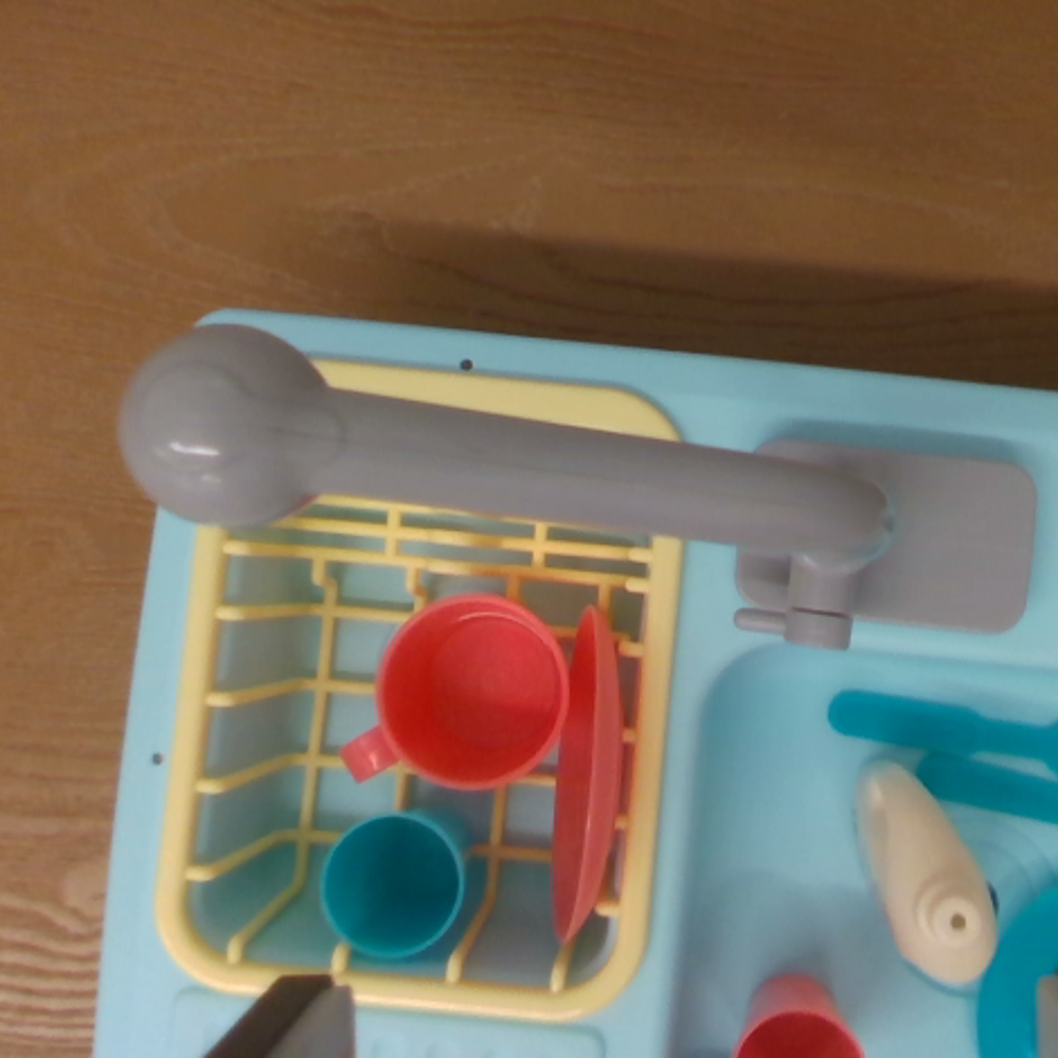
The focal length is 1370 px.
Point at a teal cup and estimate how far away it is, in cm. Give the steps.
Position in the image: (395, 885)
Edge pixels: (343, 833), (444, 933)
Size in pixels = sqrt((444 - 343)^2 + (933 - 833)^2) = 142 px
Physical size: about 4.2 cm
Distance = focal length * physical size / size in pixels = 1370 * 4.2 / 142 = 40.5 cm
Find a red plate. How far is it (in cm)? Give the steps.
Position in the image: (586, 766)
Edge pixels: (578, 932), (601, 611)
Size in pixels = sqrt((601 - 578)^2 + (932 - 611)^2) = 322 px
Physical size: about 9.0 cm
Distance = focal length * physical size / size in pixels = 1370 * 9.0 / 322 = 38.3 cm
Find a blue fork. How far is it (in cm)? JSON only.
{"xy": [1009, 739], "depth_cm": 46.5}
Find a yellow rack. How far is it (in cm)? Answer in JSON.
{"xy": [244, 834], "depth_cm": 43.1}
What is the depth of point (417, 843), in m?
0.451
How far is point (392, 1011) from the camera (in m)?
0.405
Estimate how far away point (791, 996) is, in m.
0.430
